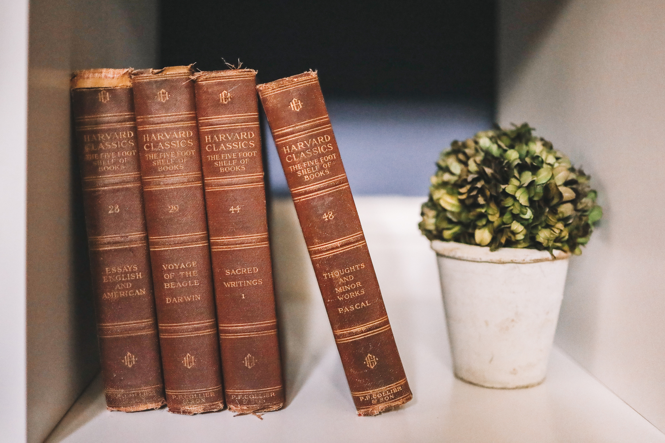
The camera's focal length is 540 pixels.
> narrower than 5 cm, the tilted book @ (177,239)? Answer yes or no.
yes
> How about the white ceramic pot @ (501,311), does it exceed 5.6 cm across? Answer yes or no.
yes
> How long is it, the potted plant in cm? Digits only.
16.6
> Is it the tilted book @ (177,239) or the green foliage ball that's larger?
tilted book
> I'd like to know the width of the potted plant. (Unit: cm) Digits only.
9.4
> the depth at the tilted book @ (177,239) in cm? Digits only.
31.6
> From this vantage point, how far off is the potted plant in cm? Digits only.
33.7
